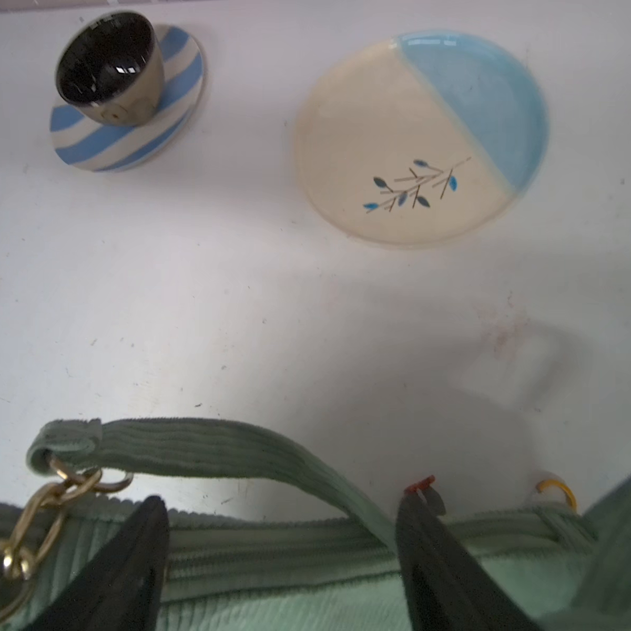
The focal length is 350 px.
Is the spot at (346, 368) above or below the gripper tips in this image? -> above
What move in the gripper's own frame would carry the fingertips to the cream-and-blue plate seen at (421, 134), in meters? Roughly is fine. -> right by 0.12 / up by 0.08 / forward by 0.28
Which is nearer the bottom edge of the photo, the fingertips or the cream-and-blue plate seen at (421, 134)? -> the fingertips
